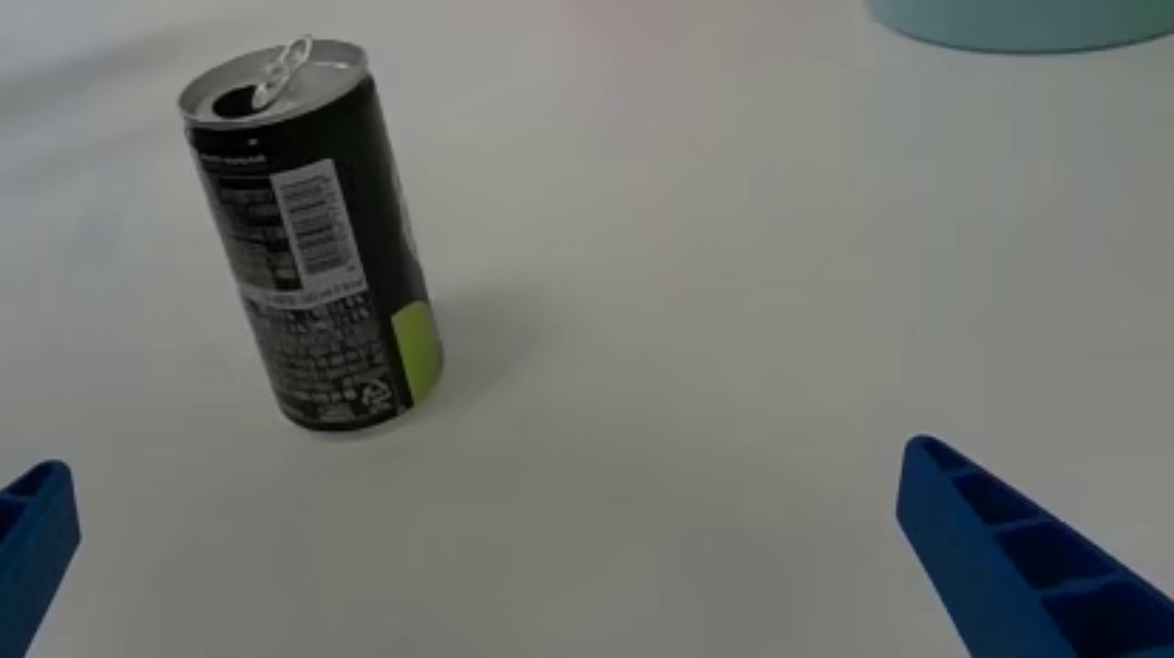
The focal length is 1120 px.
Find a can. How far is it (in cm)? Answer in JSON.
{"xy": [296, 168], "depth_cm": 28.3}
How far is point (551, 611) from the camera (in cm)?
25.3
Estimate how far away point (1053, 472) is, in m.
0.26
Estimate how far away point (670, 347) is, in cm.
33.1
